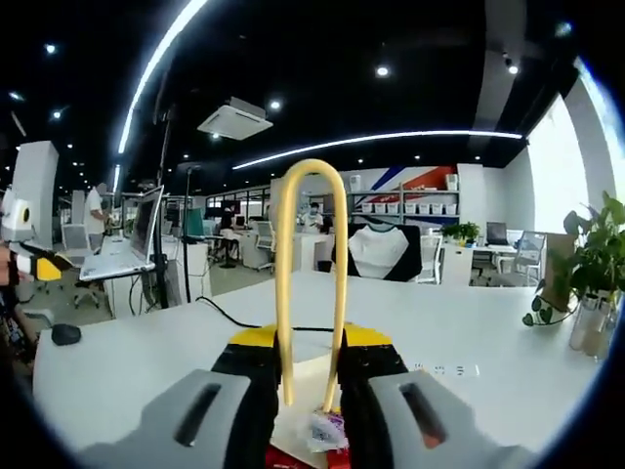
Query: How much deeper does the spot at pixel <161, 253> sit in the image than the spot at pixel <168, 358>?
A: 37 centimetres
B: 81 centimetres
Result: A
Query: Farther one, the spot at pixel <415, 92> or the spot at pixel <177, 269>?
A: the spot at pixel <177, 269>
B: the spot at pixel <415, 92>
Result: B
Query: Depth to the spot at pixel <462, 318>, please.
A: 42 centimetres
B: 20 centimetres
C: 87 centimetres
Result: A
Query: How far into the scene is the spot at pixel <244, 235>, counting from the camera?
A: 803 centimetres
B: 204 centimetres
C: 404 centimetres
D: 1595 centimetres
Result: C
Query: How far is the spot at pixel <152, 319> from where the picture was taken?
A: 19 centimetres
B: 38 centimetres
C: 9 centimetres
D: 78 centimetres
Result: B
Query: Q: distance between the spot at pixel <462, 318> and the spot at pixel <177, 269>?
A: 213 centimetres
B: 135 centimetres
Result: A
